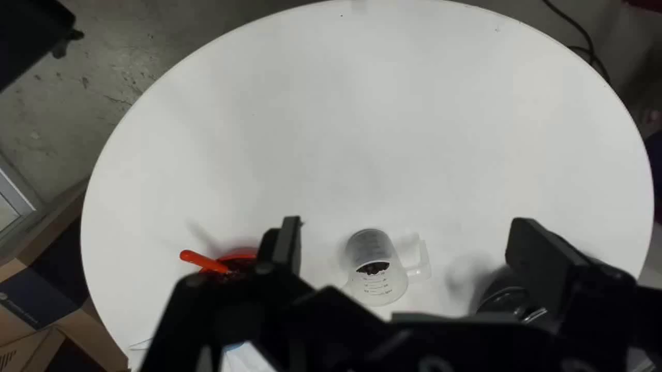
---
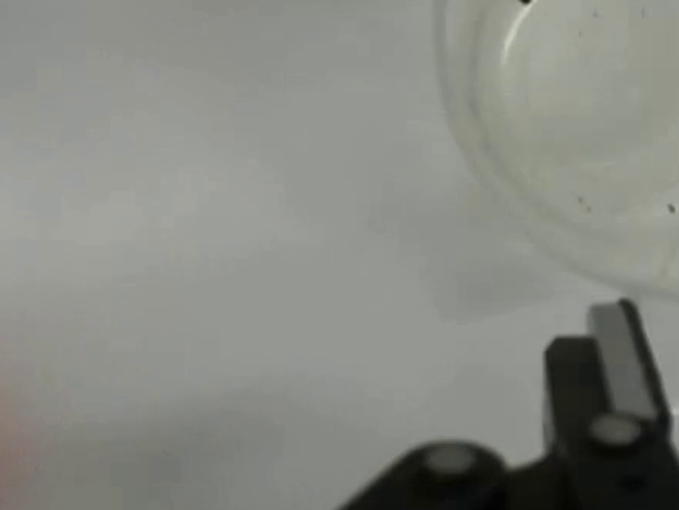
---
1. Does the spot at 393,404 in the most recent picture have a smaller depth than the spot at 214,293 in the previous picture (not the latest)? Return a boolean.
False
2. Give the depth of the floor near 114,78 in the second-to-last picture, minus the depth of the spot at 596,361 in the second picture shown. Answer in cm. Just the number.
104.4
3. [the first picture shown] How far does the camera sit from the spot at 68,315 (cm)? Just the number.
93.2
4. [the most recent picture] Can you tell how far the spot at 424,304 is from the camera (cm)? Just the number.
27.6
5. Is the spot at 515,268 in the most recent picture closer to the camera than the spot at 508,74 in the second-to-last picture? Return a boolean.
True
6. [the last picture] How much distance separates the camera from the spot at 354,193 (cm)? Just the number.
27.6
